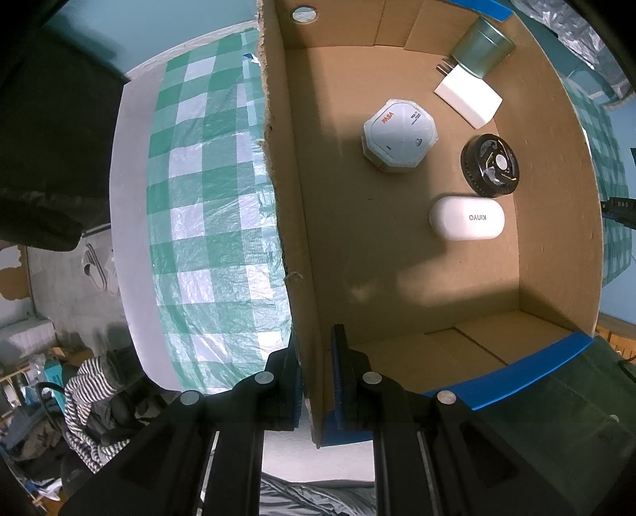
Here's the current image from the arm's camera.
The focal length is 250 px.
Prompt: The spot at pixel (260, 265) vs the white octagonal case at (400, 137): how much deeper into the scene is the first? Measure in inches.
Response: about 1.4 inches

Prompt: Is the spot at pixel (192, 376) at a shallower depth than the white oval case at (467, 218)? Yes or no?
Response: no

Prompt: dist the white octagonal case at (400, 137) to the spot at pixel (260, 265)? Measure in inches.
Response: about 6.0 inches

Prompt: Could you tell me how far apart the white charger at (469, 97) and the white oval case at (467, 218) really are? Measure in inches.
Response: about 4.7 inches

